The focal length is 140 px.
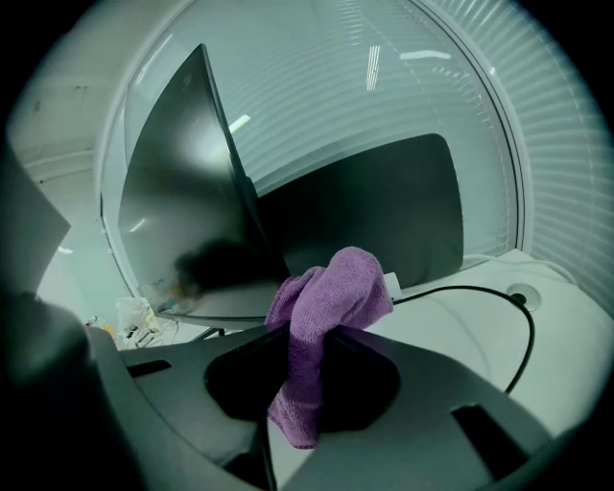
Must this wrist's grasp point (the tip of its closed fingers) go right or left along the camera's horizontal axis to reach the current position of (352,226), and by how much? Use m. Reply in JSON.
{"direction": "right", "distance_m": 0.080}

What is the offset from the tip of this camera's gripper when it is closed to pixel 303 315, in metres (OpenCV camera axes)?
(0.005, -0.010, -0.019)

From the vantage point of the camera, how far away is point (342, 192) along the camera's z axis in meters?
0.205

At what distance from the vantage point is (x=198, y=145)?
0.093 m

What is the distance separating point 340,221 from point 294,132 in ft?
0.603

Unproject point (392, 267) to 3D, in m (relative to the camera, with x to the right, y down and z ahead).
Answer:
(0.150, 0.032, 0.228)

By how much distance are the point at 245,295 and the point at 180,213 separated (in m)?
0.113

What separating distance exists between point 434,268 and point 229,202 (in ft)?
1.030

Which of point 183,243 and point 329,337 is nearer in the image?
point 329,337

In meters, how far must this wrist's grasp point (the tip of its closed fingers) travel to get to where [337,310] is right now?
0.036

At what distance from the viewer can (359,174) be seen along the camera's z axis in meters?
0.190

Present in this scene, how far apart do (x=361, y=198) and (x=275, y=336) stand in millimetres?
204

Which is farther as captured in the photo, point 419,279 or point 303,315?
point 419,279

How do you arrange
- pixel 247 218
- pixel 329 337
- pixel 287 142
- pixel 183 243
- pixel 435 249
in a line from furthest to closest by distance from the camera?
pixel 287 142 → pixel 435 249 → pixel 183 243 → pixel 247 218 → pixel 329 337

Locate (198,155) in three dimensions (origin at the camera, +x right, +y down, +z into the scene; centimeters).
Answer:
(-9.5, -8.1, 9.6)

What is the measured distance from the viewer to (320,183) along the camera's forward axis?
0.684ft

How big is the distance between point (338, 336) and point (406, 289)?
0.236 metres

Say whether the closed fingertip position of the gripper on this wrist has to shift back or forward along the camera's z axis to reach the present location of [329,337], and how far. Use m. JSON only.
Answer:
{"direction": "back", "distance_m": 0.027}

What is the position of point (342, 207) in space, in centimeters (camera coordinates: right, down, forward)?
(5.5, -6.3, 21.4)

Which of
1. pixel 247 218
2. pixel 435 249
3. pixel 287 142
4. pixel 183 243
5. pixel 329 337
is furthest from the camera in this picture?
pixel 287 142

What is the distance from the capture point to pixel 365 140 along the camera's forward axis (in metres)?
0.200

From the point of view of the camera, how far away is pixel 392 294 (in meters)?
0.244

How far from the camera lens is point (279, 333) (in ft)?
0.261

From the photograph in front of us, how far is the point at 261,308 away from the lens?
0.133m

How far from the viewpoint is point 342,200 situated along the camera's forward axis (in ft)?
0.690

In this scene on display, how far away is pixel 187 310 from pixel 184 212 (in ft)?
0.596
